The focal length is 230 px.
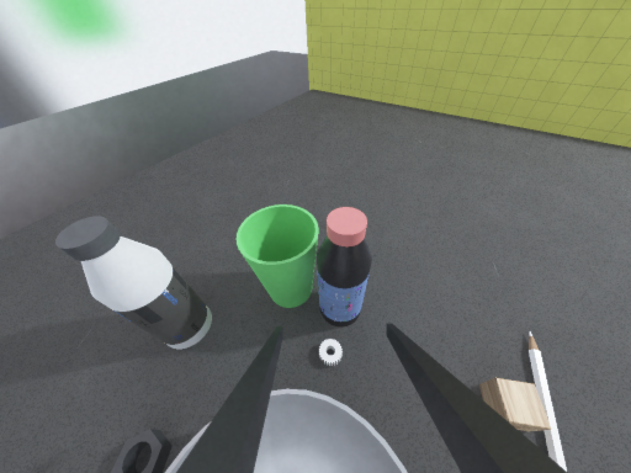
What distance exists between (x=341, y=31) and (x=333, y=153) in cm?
43.0

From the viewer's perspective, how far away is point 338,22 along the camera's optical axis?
66.6cm

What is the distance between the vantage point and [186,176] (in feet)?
1.604

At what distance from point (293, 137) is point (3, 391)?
0.599 meters

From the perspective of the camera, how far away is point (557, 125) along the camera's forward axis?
53.5 cm

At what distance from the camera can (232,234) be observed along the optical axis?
37.0cm

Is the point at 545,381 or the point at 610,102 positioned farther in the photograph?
the point at 610,102

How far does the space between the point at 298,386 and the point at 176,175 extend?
471 mm

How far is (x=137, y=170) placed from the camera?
1.936 meters

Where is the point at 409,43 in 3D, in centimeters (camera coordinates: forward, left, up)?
(60.1, -24.2, 49.5)

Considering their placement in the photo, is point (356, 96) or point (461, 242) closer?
point (461, 242)

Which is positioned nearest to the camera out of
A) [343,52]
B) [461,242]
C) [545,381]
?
[545,381]

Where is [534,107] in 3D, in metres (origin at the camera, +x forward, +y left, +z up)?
(0.540, -0.505, 0.297)

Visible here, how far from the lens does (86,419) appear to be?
218 millimetres

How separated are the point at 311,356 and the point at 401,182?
1.129ft

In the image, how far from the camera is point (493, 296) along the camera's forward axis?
0.927ft

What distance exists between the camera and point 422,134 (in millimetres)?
570
